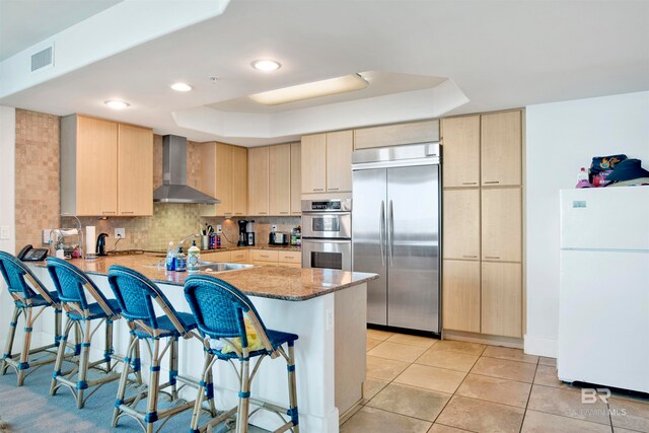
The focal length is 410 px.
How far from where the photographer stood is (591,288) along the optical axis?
9.52ft

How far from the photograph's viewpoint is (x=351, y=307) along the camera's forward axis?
2.58 meters

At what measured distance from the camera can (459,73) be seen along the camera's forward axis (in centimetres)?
293

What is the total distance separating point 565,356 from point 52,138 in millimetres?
4903

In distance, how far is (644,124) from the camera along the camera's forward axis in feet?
10.8

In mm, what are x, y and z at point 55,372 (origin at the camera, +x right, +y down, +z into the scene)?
(-1866, 1082, 2814)

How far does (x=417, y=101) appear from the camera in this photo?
4148 mm

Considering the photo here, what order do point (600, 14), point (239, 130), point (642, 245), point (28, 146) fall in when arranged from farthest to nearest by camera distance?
point (239, 130)
point (28, 146)
point (642, 245)
point (600, 14)

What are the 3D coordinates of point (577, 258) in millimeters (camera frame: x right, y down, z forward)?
(1838, 302, 2951)

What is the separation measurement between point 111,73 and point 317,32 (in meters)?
1.61

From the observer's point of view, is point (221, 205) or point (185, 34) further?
point (221, 205)

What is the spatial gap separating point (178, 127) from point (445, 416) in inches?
151

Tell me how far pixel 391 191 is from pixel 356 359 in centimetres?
212

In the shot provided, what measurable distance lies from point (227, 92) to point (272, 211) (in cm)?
252

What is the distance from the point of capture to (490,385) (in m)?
3.01

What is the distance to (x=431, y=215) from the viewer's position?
161 inches

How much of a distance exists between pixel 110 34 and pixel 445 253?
132 inches

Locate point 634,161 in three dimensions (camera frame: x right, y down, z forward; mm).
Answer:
(2397, -424, 3143)

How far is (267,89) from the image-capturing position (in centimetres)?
324

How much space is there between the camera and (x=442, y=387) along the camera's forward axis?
2.98 meters

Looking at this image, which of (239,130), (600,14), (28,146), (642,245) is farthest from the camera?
(239,130)

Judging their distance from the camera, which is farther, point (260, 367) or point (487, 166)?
point (487, 166)

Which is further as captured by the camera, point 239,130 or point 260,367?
point 239,130
